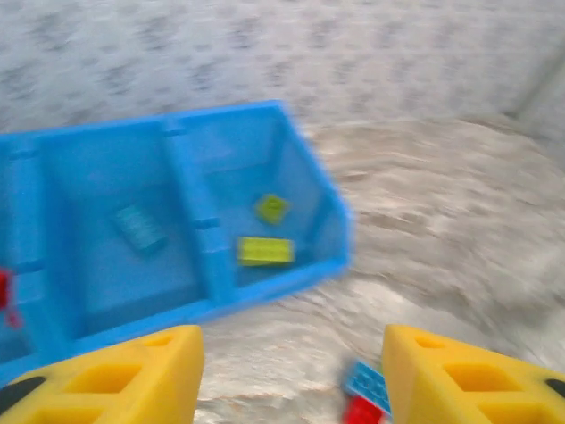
- depth reading for the blue divided plastic bin located at <189, 177> (centimetres): 38
- more distant: the spot at pixel <417, 381> or the spot at pixel <219, 259>: spot at pixel <219, 259>
- the spot at pixel <283, 309> depth value (centimetres): 43
- the blue divided plastic bin located at <189, 177> ↔ the spot at pixel <346, 387> distance (centimetres): 28
- farther of the spot at pixel <346, 387> and the spot at pixel <142, 195>: spot at pixel <142, 195>
- lens-to-spot at pixel <433, 35> distance (centimetres): 57
- real distance the spot at pixel <219, 259> to the spot at pixel <390, 220> (centimetres): 30
- the spot at pixel <283, 309> / the spot at pixel <433, 35> distance (centimetres): 50
